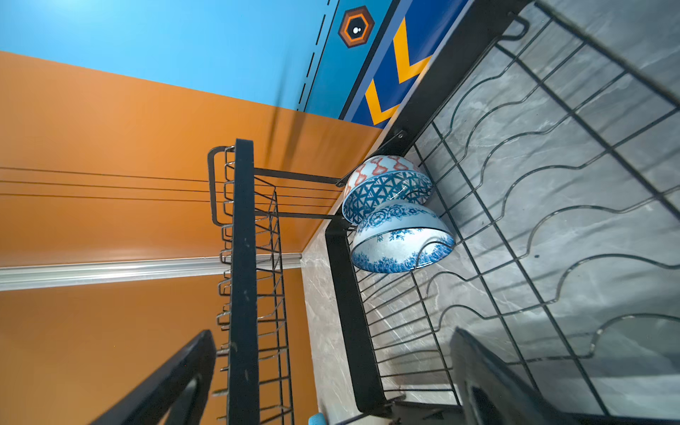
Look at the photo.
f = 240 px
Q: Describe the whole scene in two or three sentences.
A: A dark metal wire dish rack with more than one tier stands on a grey marbled surface, with a few patterned bowls resting in it. Behind it is an orange wall, along with a bright blue area and a strip with yellow chevrons. The view is tilted, and the blurry dark tips of a gripper show at the bottom.
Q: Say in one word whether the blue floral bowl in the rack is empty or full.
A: Empty
Q: If you measured from the camera, how much farther would point (69, 403) be than point (534, 182), in centimetres? Number only.
A: 34.7
Q: Tell me how much more distant point (317, 395) is than point (410, 230). Measure in centimetres. Number only.
A: 37.3
Q: In this image, is the blue geometric bowl located at (386, 191) over 40cm away from the camera?
A: no
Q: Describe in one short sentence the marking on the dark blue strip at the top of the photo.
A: It has bold yellow chevron shapes on it.
Q: Who is nearer to the camera, point (418, 337) or point (334, 246)?
A: point (418, 337)
